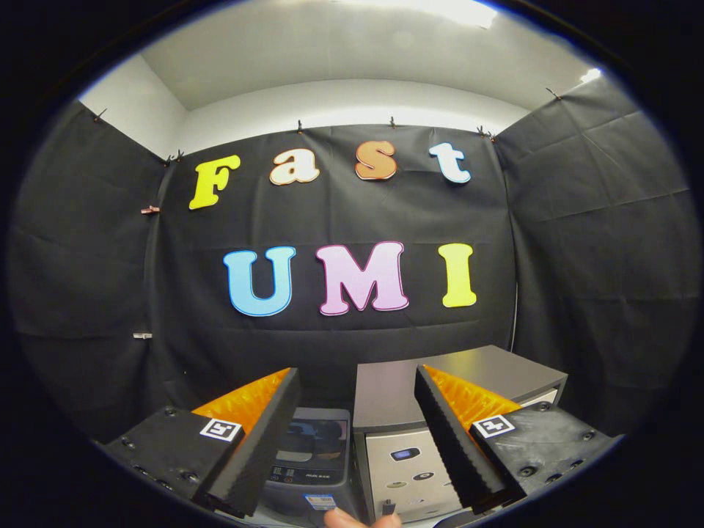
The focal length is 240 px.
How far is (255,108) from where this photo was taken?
116.6 centimetres

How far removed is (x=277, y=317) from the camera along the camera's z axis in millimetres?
894

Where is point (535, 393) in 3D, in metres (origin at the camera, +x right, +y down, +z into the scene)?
(0.286, 0.227, 0.234)

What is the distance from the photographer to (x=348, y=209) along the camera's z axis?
3.255 ft

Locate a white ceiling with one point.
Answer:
(352, 59)

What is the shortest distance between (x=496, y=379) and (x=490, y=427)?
0.38 metres

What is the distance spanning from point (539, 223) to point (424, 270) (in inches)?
22.94

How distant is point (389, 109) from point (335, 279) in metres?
1.19

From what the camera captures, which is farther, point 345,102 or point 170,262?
point 345,102

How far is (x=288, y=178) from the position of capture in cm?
102.4

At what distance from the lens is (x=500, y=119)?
3.667 feet

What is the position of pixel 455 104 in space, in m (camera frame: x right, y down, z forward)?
(0.680, -1.249, 1.151)

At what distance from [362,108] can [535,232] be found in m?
1.21

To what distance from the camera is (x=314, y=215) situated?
98.6 cm

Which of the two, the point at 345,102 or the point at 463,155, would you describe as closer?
the point at 463,155

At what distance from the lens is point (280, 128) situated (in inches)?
44.04

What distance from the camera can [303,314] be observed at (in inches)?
35.36

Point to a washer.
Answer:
(312, 458)

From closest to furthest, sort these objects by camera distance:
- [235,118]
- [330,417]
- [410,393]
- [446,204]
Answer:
[410,393]
[330,417]
[446,204]
[235,118]
